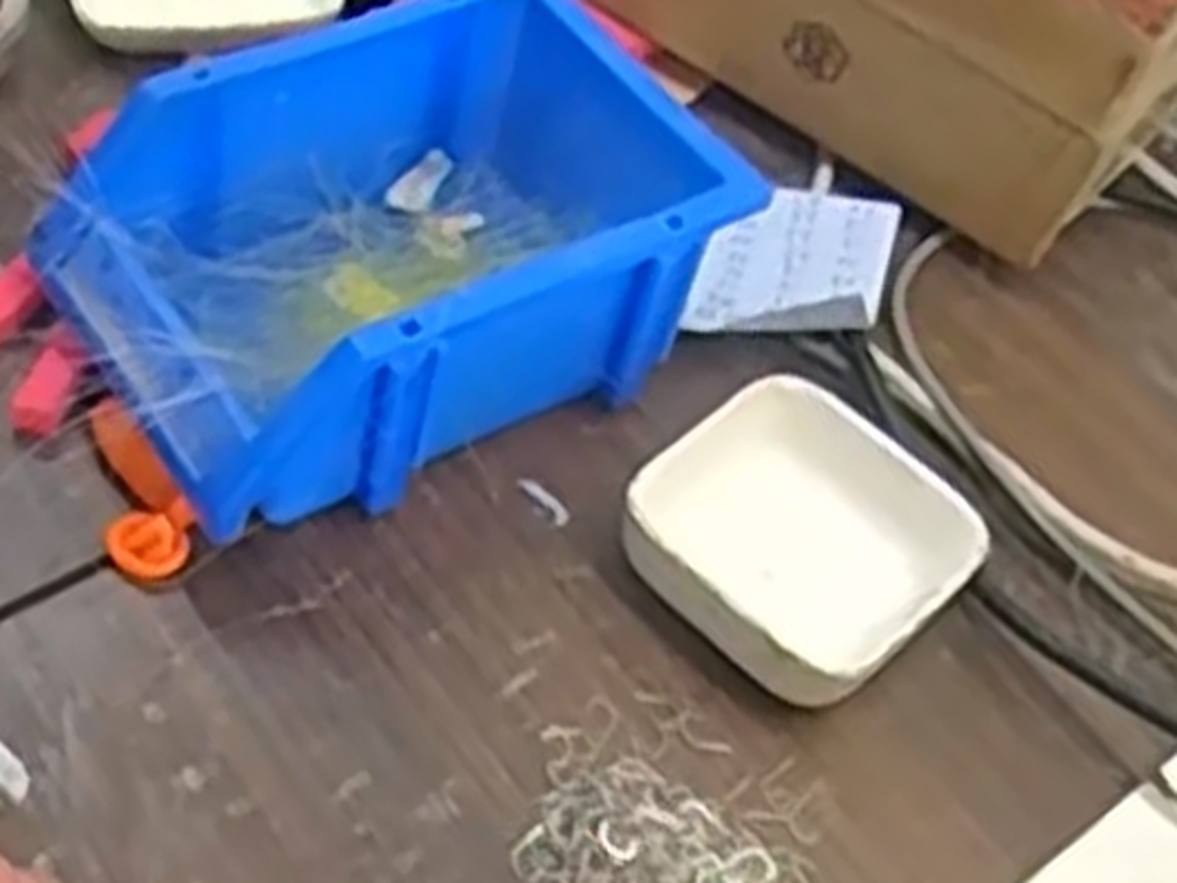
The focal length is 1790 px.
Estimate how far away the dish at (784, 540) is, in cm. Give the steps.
Edges: (692, 428), (907, 643)
Physical span ≈ 8.7 cm
Span in pixels = √((907 − 692)² + (643 − 428)²) = 304 px
Depth = focal length × physical span / span in pixels = 1790 × 8.7 / 304 = 51.2 cm
